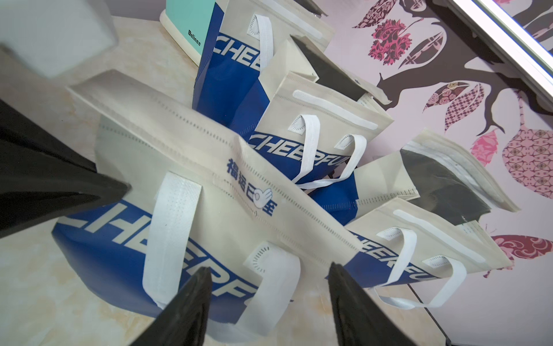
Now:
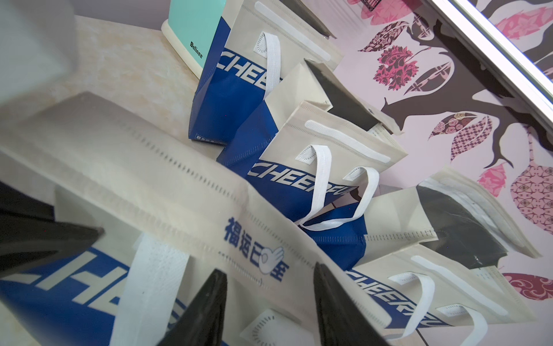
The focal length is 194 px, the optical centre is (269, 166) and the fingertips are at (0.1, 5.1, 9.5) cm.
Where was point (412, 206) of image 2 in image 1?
[396, 168]
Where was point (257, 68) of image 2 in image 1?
[251, 50]
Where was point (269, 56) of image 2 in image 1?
[262, 37]
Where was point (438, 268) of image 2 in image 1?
[419, 221]
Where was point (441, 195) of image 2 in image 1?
[426, 159]
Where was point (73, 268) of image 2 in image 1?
[110, 216]
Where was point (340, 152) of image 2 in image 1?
[329, 120]
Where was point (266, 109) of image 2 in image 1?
[260, 86]
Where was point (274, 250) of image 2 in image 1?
[264, 190]
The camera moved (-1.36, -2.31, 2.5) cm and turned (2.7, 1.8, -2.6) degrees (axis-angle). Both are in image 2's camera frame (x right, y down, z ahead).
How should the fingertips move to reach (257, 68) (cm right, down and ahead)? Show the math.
In image 1: (251, 50)
Lens distortion: small
Without the rotation = (251, 50) rotated by (-2.7, -1.8, 2.6) degrees = (250, 61)
Disparity in x = 250 − 257 = -7 px, too small to triangulate
Depth by eye ≈ 28.8 cm
Right of the camera ≈ -1.9 cm
Down from the camera ≈ -13.5 cm
Offset = (right, down, depth) − fingertips = (-1.9, -13.5, 28.8) − (0.1, 5.1, 9.5) = (-2.0, -18.6, 19.3) cm
Would the fingertips close on that exact spot? no
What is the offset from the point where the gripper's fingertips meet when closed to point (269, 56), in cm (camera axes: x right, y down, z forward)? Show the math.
In image 1: (262, 37)
Lens distortion: small
Without the rotation = (262, 37) rotated by (-2.7, -1.8, 2.6) degrees = (262, 49)
Disparity in x = 262 − 269 = -7 px, too small to triangulate
Depth by eye ≈ 27.3 cm
Right of the camera ≈ 0.0 cm
Down from the camera ≈ -14.4 cm
Offset = (right, down, depth) − fingertips = (0.0, -14.4, 27.3) − (0.1, 5.1, 9.5) = (-0.1, -19.5, 17.8) cm
Would the fingertips close on that exact spot? no
